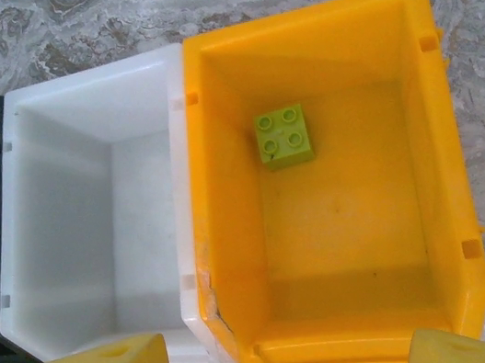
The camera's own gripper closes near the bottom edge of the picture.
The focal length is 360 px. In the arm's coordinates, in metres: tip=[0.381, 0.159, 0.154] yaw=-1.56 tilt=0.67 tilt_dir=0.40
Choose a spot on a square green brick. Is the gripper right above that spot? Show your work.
Square green brick: at (280, 129)
Where the gripper would land: (350, 305)
Gap right in the picture ≈ -0.036 m
Gap up in the picture ≈ 0.108 m
Picture right, in the arm's axes = (cos(yaw), sin(yaw)) = (cos(-1.56), sin(-1.56)) = (0.011, -1.000)
Picture up, in the arm's axes = (-sin(yaw), cos(yaw)) = (1.000, 0.011)
Move = gap right · picture right + gap up · picture up = -0.036 · (0.011, -1.000) + 0.108 · (1.000, 0.011) = (0.108, 0.037) m
Goal = tip + move = (0.381, 0.159) + (0.108, 0.037) = (0.489, 0.196) m
Length of the move = √(0.108² + 0.037²) = 0.114 m
Lined up (within 0.02 m)? 0.114 ≥ 0.02, so no
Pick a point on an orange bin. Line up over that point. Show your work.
Orange bin: at (340, 253)
Where the gripper would land: (350, 305)
Gap right in the picture ≈ -0.005 m
Gap up in the picture ≈ 0.032 m
Picture right, in the arm's axes = (cos(yaw), sin(yaw)) = (cos(-1.56), sin(-1.56)) = (0.011, -1.000)
Picture up, in the arm's axes = (-sin(yaw), cos(yaw)) = (1.000, 0.011)
Move = gap right · picture right + gap up · picture up = -0.005 · (0.011, -1.000) + 0.032 · (1.000, 0.011) = (0.032, 0.005) m
Goal = tip + move = (0.381, 0.159) + (0.032, 0.005) = (0.413, 0.164) m
Length of the move = √(0.032² + 0.005²) = 0.032 m
Lined up to begin with (within 0.02 m)? 0.032 ≥ 0.02, so no
